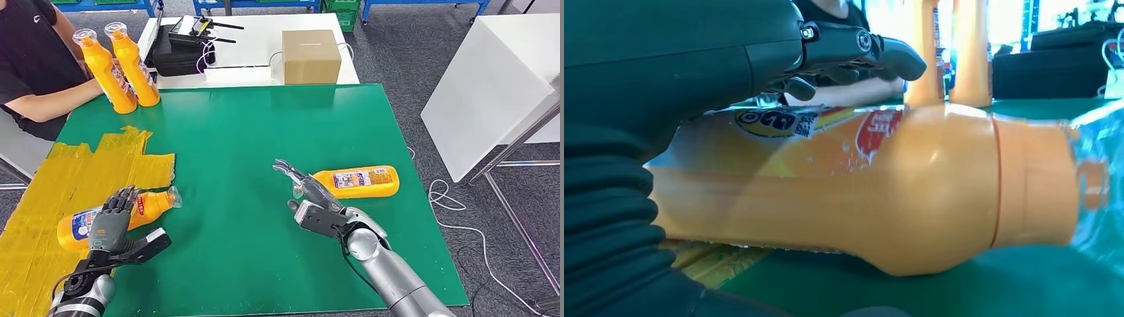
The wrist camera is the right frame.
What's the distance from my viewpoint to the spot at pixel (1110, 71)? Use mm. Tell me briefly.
It's roughly 498 millimetres from the lens.
